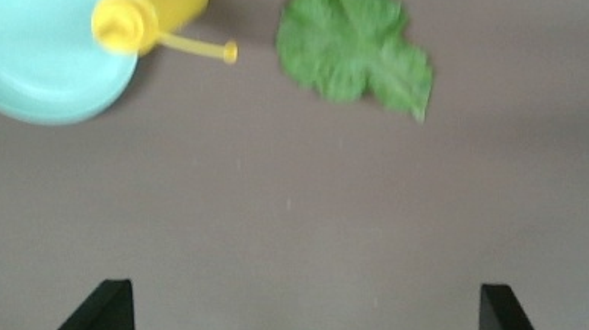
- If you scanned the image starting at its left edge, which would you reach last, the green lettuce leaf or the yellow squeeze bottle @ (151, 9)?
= the green lettuce leaf
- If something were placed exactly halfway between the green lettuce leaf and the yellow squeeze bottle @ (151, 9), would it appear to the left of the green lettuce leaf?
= yes
